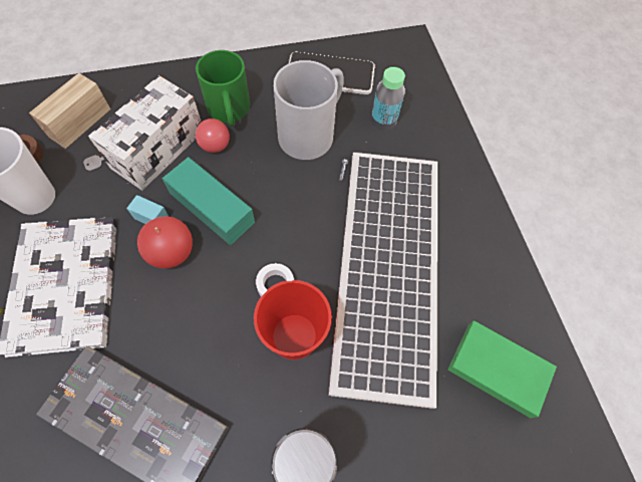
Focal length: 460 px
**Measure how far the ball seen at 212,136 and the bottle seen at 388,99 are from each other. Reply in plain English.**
Around 26.6 centimeters, point to point.

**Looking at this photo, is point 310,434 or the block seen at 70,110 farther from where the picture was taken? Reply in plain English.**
The block seen at 70,110 is farther.

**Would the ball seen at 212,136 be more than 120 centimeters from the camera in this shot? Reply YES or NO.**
NO

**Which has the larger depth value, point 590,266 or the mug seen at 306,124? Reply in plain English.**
That would be point 590,266.

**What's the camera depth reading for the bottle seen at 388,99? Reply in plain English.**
It's about 67.6 centimeters away.

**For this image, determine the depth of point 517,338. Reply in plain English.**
Roughly 60.0 centimeters.

